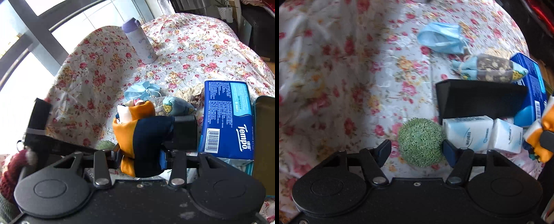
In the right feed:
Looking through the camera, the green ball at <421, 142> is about 13.8 cm away.
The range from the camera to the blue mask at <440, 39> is 18.4 cm.
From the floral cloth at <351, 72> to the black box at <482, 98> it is 18.6 cm.
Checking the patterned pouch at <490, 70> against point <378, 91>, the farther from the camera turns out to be point <378, 91>.
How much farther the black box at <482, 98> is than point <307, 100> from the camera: 7.3 cm.
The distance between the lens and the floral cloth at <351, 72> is 15.9 cm.
